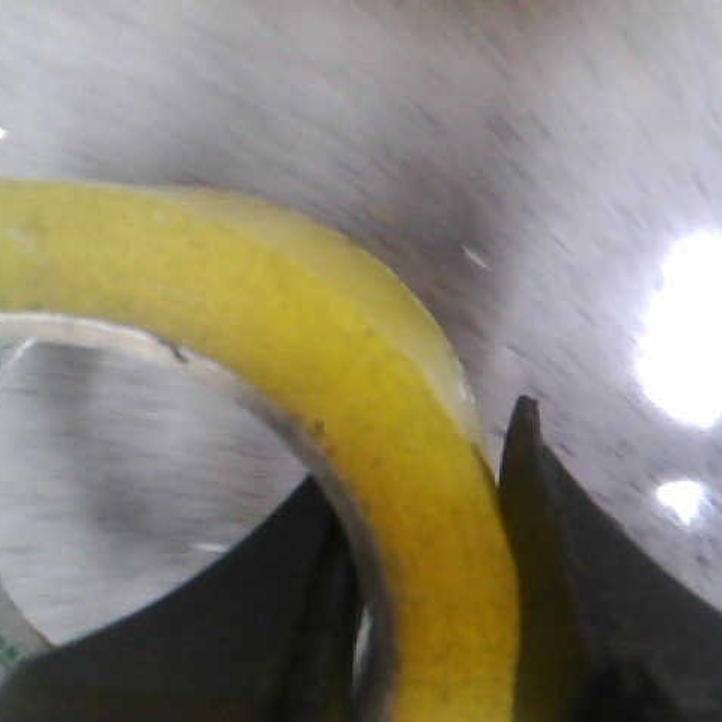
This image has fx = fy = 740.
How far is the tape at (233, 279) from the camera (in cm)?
9.0
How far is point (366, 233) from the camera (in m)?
0.18
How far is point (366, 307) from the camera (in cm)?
9.5
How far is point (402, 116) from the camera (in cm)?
18.1
